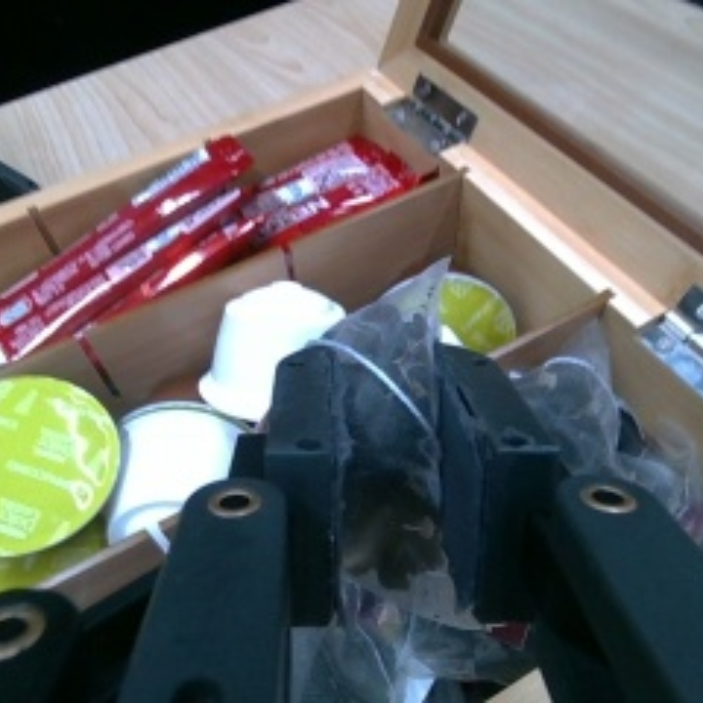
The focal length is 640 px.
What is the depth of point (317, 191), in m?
0.25
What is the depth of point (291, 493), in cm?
7.5
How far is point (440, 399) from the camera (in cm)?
9.3
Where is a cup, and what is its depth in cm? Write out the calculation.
Pixel: (279, 314)
Edge pixels: (210, 403), (304, 288)
Apparent size = √((304 - 210)² + (403 - 288)²) = 149 px
Physical size ≈ 4.5 cm
Distance from the camera = focal length · physical size / apparent size = 640 · 4.5 / 149 = 19.3 cm
